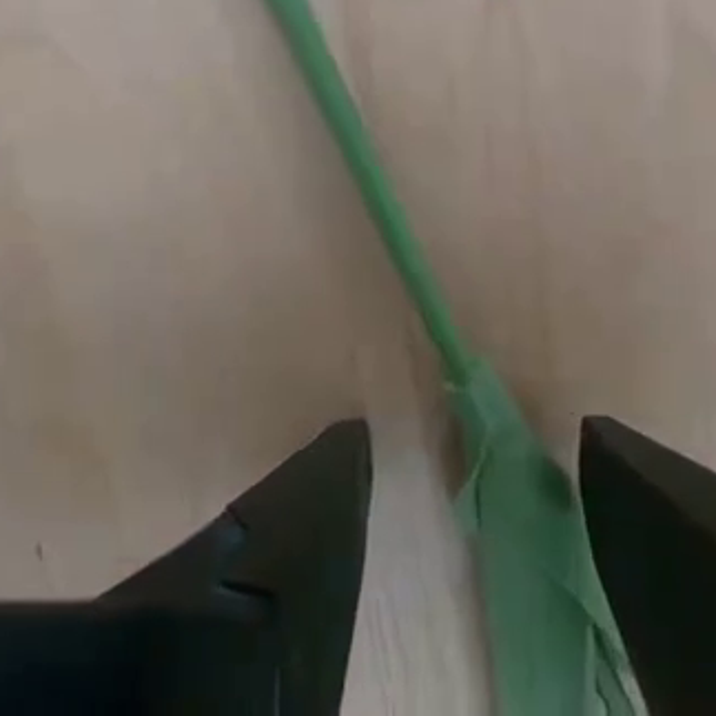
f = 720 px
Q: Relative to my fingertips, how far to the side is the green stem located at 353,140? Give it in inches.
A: Just about 0.7 in left.
